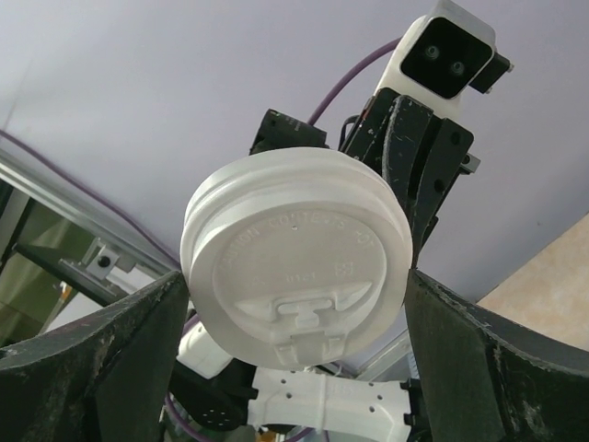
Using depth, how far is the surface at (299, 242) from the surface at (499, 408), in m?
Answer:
approx. 0.072 m
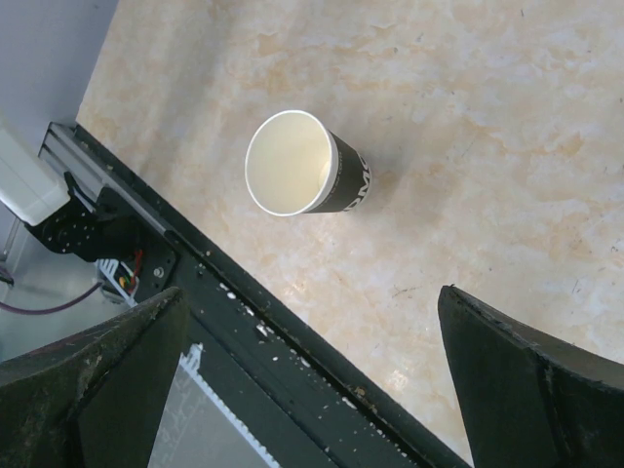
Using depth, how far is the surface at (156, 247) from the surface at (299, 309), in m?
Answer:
approx. 0.237 m
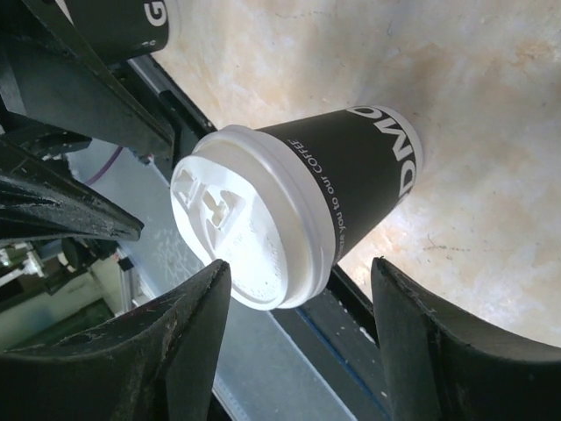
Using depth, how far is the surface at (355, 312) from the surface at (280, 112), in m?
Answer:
approx. 0.183 m
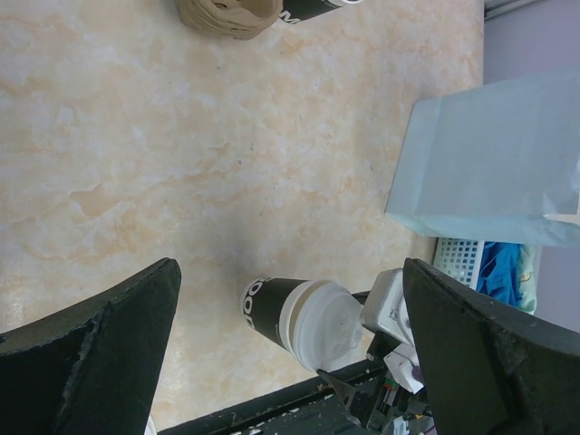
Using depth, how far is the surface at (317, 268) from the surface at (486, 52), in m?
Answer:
approx. 0.725 m
